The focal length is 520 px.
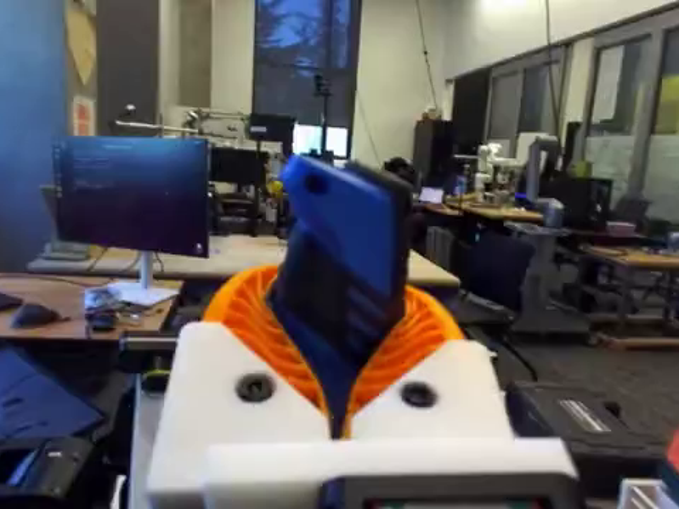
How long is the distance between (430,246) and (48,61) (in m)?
3.774

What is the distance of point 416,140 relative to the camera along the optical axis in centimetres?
711.1

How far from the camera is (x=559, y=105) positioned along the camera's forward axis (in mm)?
6069

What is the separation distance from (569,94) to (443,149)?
1.562m

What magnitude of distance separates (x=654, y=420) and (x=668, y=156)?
3300mm

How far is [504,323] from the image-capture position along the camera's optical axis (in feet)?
9.130

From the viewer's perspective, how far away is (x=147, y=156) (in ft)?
5.031

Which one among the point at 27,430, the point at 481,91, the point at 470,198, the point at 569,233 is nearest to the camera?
the point at 27,430

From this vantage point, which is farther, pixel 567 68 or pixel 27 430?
pixel 567 68

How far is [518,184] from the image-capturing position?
5.349 meters

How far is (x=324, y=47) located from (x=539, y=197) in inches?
143.36

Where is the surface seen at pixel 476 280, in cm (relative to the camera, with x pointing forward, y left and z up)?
(321.8, -84.1, -16.1)

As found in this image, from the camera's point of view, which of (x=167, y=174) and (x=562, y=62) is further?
(x=562, y=62)

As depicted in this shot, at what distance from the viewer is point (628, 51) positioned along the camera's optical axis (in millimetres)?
5464

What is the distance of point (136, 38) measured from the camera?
4.415 metres

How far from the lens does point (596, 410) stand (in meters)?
0.805

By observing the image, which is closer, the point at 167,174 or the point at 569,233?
the point at 167,174

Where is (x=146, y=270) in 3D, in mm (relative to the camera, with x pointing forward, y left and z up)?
(1669, 628, -53)

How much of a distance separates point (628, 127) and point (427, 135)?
2305mm

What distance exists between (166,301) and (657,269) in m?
3.789

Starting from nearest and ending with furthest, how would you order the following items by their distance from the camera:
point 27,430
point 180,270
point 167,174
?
1. point 27,430
2. point 167,174
3. point 180,270

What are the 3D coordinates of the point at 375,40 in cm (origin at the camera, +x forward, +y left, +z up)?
(701.8, -48.8, 292.3)

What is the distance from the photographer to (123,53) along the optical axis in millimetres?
4187
